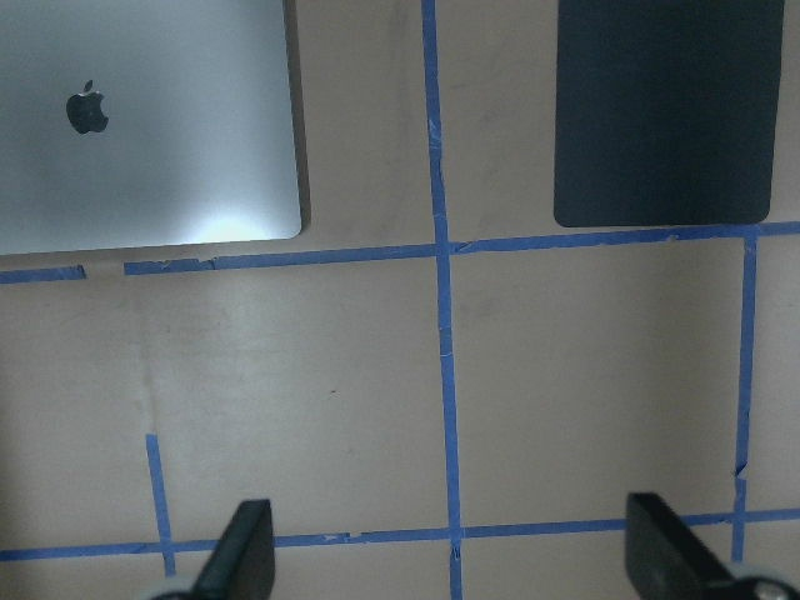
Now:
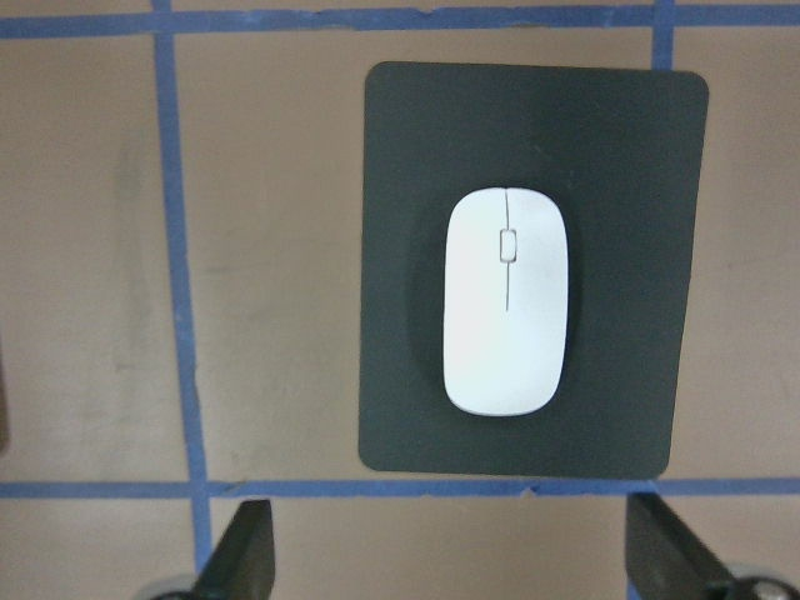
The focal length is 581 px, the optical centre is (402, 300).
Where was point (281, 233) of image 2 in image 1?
[502, 57]
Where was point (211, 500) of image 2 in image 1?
[451, 257]
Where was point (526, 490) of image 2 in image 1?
[671, 236]
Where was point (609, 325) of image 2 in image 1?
[725, 111]
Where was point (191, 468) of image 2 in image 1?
[437, 233]
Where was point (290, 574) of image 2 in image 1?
[505, 309]
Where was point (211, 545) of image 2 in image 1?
[450, 291]
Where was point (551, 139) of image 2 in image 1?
out of view
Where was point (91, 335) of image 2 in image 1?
[370, 139]
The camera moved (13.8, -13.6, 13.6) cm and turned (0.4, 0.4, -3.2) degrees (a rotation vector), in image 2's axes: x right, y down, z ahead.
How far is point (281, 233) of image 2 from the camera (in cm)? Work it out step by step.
In image 1: (502, 57)
Lens distortion: small
Corrected for the turn = (502, 57) rotated by (-0.4, -0.4, 3.2) degrees = (511, 68)
Parallax in x = 511 − 281 = 230 px
Pixels from centre = 511 − 402 = 109 px
Depth = (focal length × move right − pixels from centre × move ahead) / parallax = (581 × 13.8 − 109 × 13.6) / 230 = (8017.8 − 1482.4) / 230 = 6535.4 / 230 = 28.4 cm
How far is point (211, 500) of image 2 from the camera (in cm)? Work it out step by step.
In image 1: (451, 257)
Lens distortion: small
Corrected for the turn = (451, 257) rotated by (-0.4, -0.4, 3.2) degrees = (449, 264)
Parallax in x = 449 − 211 = 238 px
Pixels from centre = 449 − 402 = 47 px
Depth = (focal length × move right − pixels from centre × move ahead) / parallax = (581 × 13.8 − 47 × 13.6) / 238 = (8017.8 − 639.2) / 238 = 7378.6 / 238 = 31.0 cm
